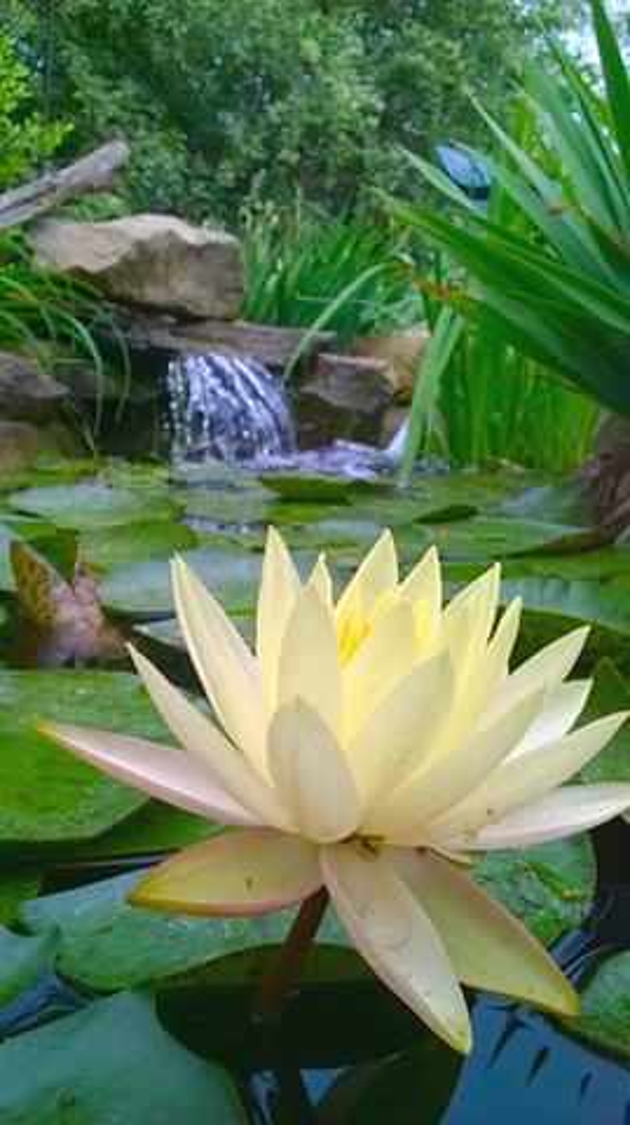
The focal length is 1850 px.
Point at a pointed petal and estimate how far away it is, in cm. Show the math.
Position in the image: (151, 772)
Edges: (40, 723), (258, 821)
Span in pixels = √((258 − 40)² + (821 − 723)²) = 239 px
Real span ≈ 6.2 cm
Depth = focal length × real span / span in pixels = 1850 × 6.2 / 239 = 48.0 cm
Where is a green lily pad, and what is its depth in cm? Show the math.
Position in the image: (207, 941)
Edges: (33, 931), (591, 884)
Span in pixels = √((591 − 33)² + (931 − 884)²) = 560 px
Real span ≈ 15.1 cm
Depth = focal length × real span / span in pixels = 1850 × 15.1 / 560 = 49.9 cm
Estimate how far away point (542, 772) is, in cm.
47.3
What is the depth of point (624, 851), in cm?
53.3
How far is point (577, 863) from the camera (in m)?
0.520
